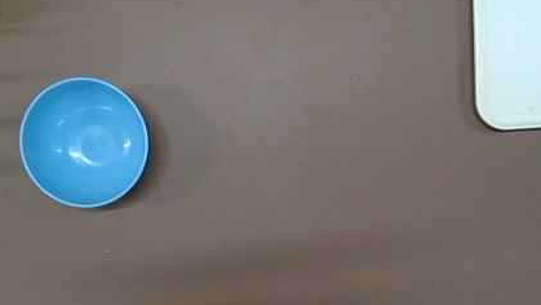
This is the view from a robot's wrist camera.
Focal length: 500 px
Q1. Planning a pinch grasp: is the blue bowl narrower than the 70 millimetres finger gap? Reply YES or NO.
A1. NO

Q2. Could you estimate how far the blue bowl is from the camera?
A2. Looks like 553 millimetres.

